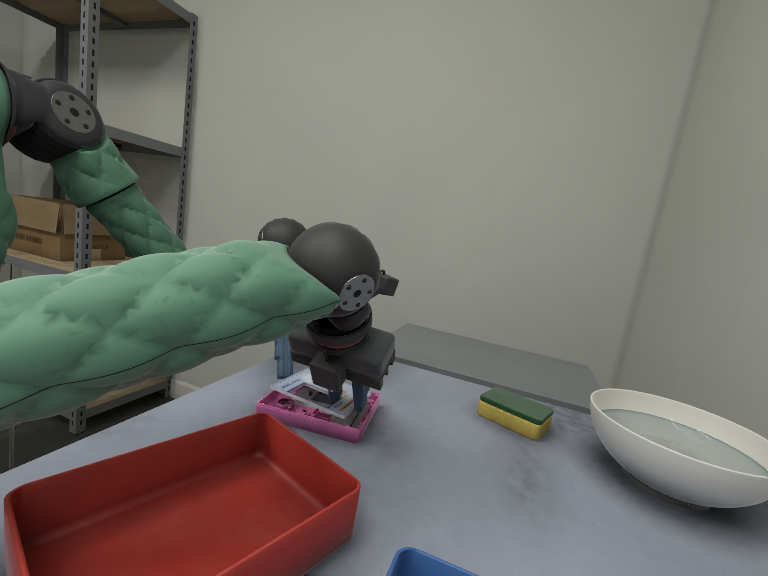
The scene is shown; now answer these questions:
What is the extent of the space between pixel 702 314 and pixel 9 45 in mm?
3259

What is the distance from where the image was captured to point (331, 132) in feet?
5.010

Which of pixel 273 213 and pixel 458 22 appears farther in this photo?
pixel 273 213

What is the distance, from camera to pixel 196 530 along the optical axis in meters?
0.302

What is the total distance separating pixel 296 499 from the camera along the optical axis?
35.1 centimetres

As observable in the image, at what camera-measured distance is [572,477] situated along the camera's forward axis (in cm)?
45.9

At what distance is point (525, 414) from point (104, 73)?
2465 mm

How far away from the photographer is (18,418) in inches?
8.64

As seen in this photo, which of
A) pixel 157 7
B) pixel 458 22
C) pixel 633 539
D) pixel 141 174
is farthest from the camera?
pixel 141 174

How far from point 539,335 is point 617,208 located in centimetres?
47.9

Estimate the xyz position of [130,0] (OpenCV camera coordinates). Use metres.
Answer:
(-1.071, -1.214, 1.611)

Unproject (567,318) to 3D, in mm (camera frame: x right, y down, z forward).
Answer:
(623, 104, 1294)

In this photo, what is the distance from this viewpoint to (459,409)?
1.957 feet

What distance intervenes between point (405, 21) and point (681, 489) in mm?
1557

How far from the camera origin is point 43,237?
162.7 centimetres

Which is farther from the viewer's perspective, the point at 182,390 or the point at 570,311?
the point at 182,390

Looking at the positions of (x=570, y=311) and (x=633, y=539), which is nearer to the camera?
(x=633, y=539)

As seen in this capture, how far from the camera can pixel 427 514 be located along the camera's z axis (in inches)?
14.24

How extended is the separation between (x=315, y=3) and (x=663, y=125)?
1.325m

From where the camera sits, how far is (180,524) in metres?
0.305

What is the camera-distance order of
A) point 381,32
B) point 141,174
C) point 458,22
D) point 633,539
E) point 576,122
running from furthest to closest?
1. point 141,174
2. point 381,32
3. point 458,22
4. point 576,122
5. point 633,539

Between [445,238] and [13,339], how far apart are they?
51.09 inches

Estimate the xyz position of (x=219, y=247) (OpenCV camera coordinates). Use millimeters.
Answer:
(-124, -31, 288)
